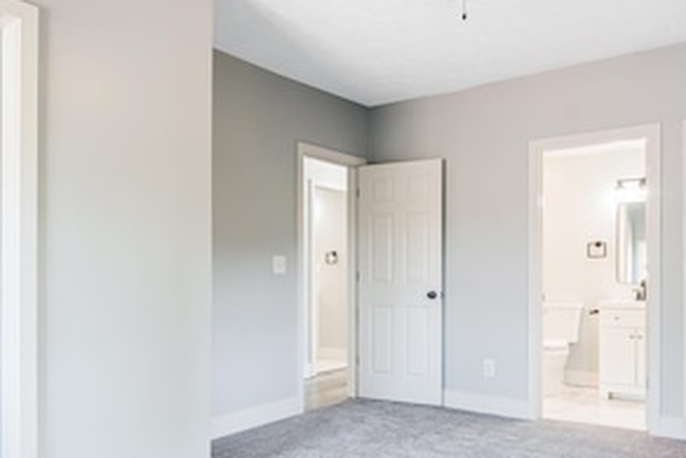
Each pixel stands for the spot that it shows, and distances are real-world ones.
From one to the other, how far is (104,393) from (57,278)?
21.0 inches

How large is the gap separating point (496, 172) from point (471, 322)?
1.20 meters

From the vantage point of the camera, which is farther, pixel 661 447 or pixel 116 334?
pixel 661 447

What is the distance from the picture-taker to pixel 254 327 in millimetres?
4528

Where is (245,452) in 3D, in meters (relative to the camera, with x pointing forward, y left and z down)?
(3.73, 0.60, 1.39)

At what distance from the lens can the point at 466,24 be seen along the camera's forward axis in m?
3.83

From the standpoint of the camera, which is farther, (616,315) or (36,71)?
(616,315)

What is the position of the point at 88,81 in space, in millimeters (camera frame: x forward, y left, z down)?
(2649, 1051, -599)

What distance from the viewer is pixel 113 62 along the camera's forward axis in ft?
9.04

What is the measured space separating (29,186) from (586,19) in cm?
313

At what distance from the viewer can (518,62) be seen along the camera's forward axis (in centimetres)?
448

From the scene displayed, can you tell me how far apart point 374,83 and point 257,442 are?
2.86 meters

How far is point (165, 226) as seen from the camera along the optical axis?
2889 millimetres

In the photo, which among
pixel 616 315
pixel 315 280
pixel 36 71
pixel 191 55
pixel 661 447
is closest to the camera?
pixel 36 71

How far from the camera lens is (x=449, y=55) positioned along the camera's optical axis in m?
4.35

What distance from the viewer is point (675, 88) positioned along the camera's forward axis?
4137 mm

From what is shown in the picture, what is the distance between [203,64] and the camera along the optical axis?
10.3ft

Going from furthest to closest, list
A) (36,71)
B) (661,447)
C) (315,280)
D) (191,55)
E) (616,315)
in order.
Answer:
(315,280) → (616,315) → (661,447) → (191,55) → (36,71)

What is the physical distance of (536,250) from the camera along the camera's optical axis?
4609 mm

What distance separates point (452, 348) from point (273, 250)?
5.43ft

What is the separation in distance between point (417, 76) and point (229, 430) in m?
2.95

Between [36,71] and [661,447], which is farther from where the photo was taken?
[661,447]

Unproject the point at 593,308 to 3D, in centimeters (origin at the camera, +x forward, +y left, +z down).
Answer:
(611, -252, 82)
